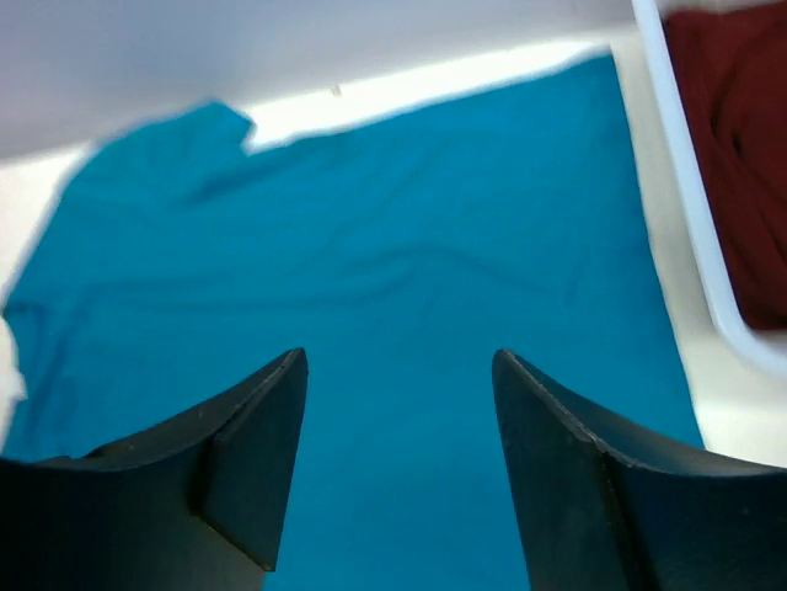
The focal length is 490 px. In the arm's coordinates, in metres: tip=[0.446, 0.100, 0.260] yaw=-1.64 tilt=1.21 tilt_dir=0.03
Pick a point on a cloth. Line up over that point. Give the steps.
Cloth: at (728, 56)
Where the gripper would land: (479, 423)
Offset right in the image ≈ 0.198 m
Offset up in the image ≈ 0.248 m
Image right, in the arm's axes = (cos(yaw), sin(yaw)) = (cos(-1.64), sin(-1.64)) = (-0.069, -0.998)
Image up, in the arm's axes = (-sin(yaw), cos(yaw)) = (0.998, -0.069)
Move = offset right × image right + offset up × image up = 0.198 × (-0.069, -0.998) + 0.248 × (0.998, -0.069) = (0.234, -0.215) m
Target = tip + move = (0.446, 0.100) + (0.234, -0.215) = (0.680, -0.115) m
Distance to move = √(0.234² + (-0.215)²) = 0.318 m
Lined up to begin with (within 0.02 m)? 0.318 ≥ 0.02, so no
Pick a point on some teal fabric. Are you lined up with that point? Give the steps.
Teal fabric: at (408, 245)
Where the gripper would land: (479, 423)
Offset right in the image ≈ -0.051 m
Offset up in the image ≈ 0.147 m
Image right, in the arm's axes = (cos(yaw), sin(yaw)) = (cos(-1.64), sin(-1.64)) = (-0.069, -0.998)
Image up, in the arm's axes = (-sin(yaw), cos(yaw)) = (0.998, -0.069)
Move = offset right × image right + offset up × image up = -0.051 × (-0.069, -0.998) + 0.147 × (0.998, -0.069) = (0.150, 0.041) m
Target = tip + move = (0.446, 0.100) + (0.150, 0.041) = (0.596, 0.141) m
Distance to move = √(0.150² + 0.041²) = 0.156 m
Lined up (within 0.02 m)? 0.156 ≥ 0.02, so no
